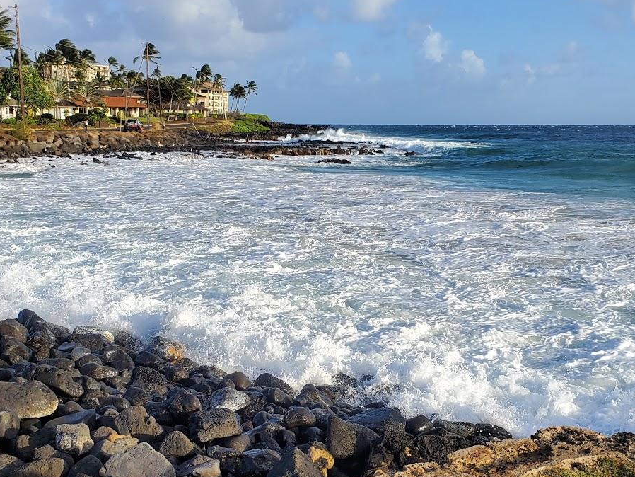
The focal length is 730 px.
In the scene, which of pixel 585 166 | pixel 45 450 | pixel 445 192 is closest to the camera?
pixel 45 450

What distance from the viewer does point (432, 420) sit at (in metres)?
5.68

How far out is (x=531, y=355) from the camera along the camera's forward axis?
6.55 metres

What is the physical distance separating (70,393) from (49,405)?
0.35m

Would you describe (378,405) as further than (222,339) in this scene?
No

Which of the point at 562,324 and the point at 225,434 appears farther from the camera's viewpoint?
the point at 562,324

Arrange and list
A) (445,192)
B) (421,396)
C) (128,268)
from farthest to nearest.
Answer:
1. (445,192)
2. (128,268)
3. (421,396)

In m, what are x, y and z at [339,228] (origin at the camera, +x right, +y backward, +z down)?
(0.44, -14.27, -0.19)

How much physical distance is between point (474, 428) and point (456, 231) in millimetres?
8822

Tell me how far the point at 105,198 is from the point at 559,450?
1698cm

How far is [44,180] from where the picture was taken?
25.0 metres

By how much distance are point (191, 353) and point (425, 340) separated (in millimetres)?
2399

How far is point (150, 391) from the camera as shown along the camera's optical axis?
252 inches

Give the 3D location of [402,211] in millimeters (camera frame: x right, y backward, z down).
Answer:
(2035, -17392, -632)

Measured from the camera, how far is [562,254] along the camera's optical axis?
11.2 m

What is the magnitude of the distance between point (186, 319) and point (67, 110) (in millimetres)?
68095

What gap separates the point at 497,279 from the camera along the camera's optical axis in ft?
31.0

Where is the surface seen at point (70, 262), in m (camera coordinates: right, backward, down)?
(-3.58, -10.80, 0.37)

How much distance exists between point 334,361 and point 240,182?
62.2ft

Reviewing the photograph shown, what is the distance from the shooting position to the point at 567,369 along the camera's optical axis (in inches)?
244

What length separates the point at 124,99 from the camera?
3175 inches

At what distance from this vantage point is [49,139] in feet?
139

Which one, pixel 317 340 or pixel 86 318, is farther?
pixel 86 318
